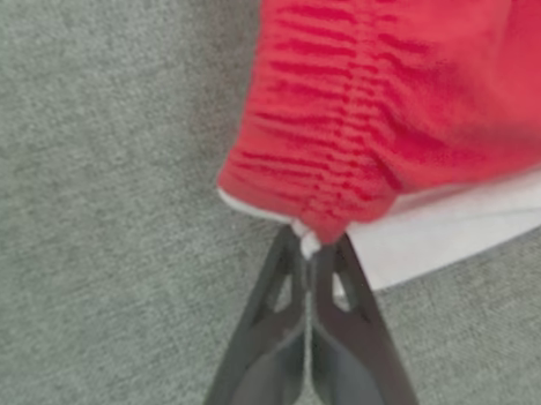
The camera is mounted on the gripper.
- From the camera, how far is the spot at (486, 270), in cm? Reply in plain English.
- It's about 12.3 centimeters away.
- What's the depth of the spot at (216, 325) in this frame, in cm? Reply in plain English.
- Looks like 11.1 centimeters.
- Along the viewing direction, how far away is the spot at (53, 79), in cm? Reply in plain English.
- It's roughly 10.3 centimeters from the lens.
